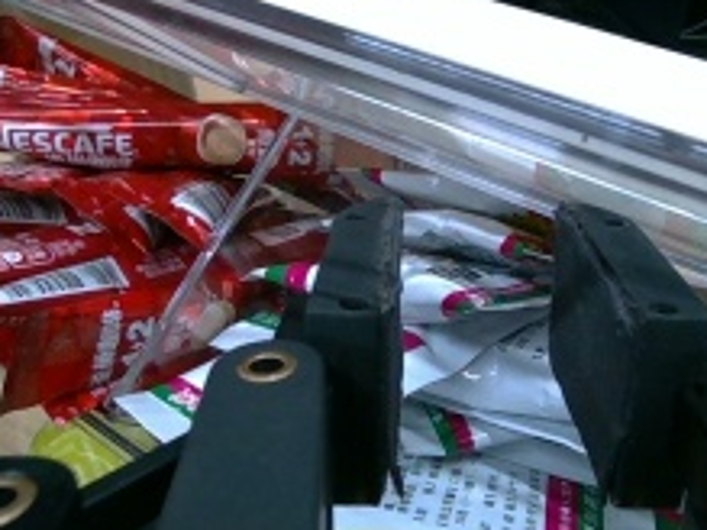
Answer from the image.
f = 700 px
From the lens, the spot at pixel (50, 198) is about 8.3 inches away.
The image puts the spot at pixel (50, 360) at a depth of 6.4 inches.
Straight-line distance, the spot at pixel (72, 311) to the spot at pixel (27, 14): 4.7 inches.
The image puts the spot at pixel (17, 147) at a depth of 7.8 inches.
Measured from the camera, the spot at pixel (27, 14) is 9.0 inches away.
